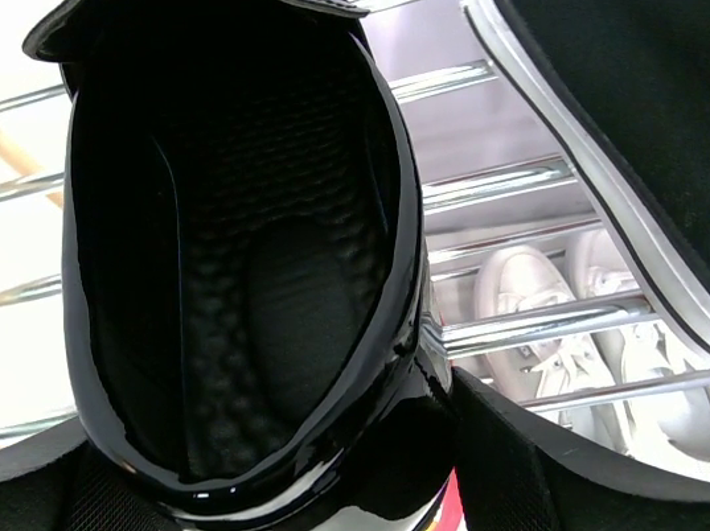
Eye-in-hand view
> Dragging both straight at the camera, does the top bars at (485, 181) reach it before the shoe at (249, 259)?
no
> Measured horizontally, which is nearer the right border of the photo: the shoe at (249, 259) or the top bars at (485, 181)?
the top bars
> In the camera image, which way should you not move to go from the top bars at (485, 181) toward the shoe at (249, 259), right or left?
right
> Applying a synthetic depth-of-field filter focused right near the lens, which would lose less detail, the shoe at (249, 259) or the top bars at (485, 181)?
the shoe
